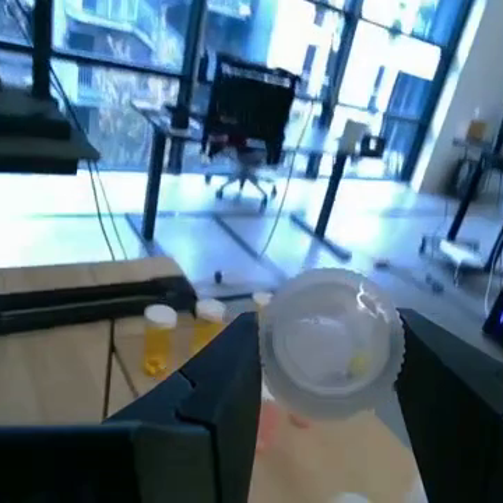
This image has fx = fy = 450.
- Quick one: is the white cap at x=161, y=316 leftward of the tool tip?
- yes
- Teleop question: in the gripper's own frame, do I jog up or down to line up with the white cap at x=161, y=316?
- It's down in the gripper's frame.
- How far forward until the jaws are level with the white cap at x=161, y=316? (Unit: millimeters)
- Around 251 mm to go.
